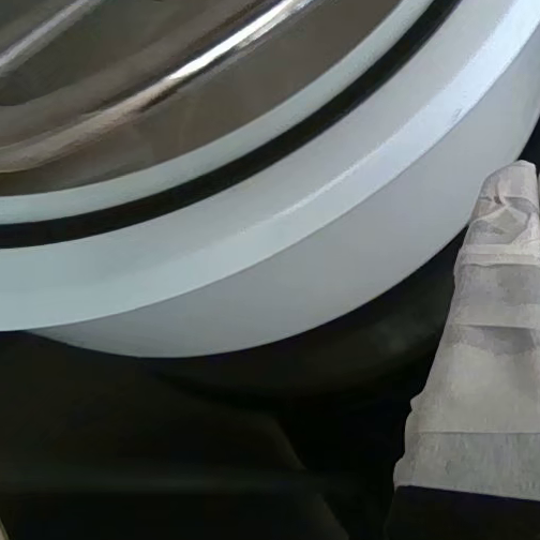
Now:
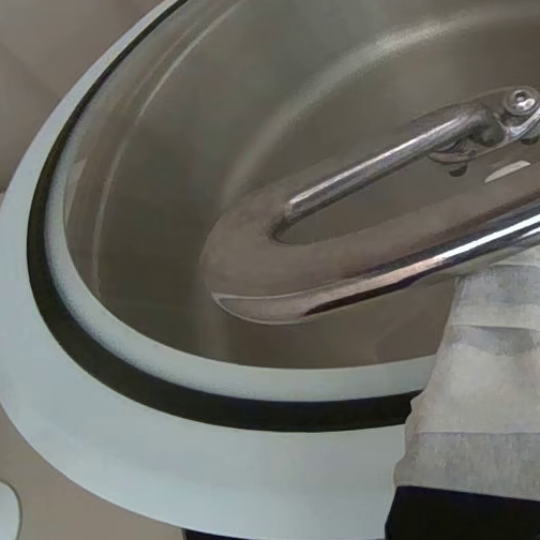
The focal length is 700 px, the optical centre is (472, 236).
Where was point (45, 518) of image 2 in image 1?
out of view
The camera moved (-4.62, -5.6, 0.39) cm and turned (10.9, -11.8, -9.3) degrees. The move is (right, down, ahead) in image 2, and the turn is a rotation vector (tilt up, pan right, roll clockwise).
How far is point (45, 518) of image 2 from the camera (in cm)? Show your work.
In image 1: out of view, so can't triangulate
Estimated depth ≈ 35.2 cm
